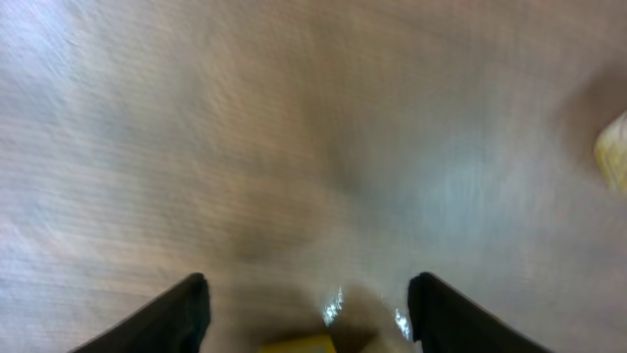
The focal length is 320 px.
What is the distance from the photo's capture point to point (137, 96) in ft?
0.310

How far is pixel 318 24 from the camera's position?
9.9cm

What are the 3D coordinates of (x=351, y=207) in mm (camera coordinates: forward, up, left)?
(119, -11, -13)

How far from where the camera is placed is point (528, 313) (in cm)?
15.4

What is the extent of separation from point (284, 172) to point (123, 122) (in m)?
0.052

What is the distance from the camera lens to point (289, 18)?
9.7cm

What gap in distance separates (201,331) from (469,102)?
0.386ft

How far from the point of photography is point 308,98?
105 millimetres

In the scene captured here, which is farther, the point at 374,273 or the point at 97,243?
the point at 374,273

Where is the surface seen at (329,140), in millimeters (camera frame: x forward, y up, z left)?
(110, 13, -5)

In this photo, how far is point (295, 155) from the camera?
10.9 cm

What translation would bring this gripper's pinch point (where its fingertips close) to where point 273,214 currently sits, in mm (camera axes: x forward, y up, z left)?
(18, 21, 14)

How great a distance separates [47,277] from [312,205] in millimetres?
90

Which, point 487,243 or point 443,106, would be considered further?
point 487,243

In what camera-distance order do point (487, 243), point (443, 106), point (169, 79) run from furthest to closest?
1. point (487, 243)
2. point (443, 106)
3. point (169, 79)

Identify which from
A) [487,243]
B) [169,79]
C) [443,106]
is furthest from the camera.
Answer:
[487,243]

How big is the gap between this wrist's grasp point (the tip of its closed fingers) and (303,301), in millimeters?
34

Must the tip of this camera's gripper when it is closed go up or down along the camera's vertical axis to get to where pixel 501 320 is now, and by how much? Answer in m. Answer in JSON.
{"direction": "down", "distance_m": 0.035}

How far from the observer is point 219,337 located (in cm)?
12.2

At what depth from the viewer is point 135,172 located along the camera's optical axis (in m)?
0.100

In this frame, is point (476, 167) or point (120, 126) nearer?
point (120, 126)

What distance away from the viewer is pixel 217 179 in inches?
4.17

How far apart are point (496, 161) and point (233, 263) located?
0.358 ft

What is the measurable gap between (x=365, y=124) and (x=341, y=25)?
0.033 m

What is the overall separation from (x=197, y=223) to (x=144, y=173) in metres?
0.023

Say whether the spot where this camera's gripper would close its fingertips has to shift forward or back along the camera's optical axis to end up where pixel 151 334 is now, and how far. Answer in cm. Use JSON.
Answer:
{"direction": "back", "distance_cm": 3.3}

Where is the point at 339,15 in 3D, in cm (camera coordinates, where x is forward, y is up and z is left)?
(10.0, 5.1, -0.8)
